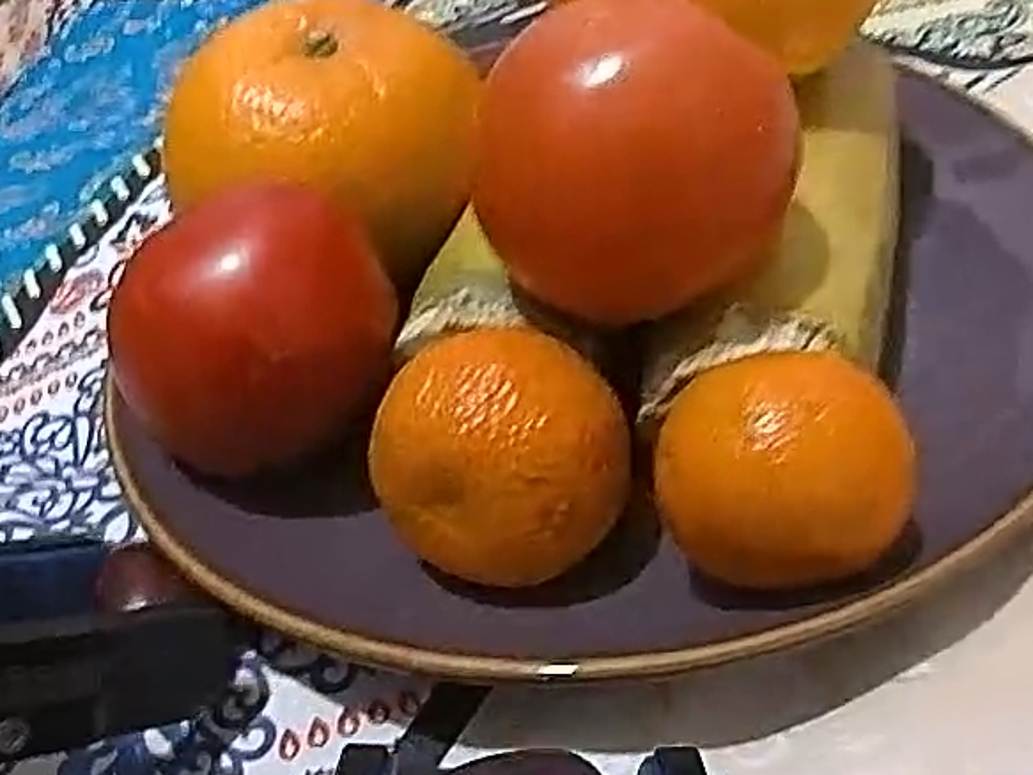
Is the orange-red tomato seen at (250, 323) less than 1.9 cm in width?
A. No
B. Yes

A. No

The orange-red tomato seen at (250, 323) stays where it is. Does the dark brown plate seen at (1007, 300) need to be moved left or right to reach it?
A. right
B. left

B. left

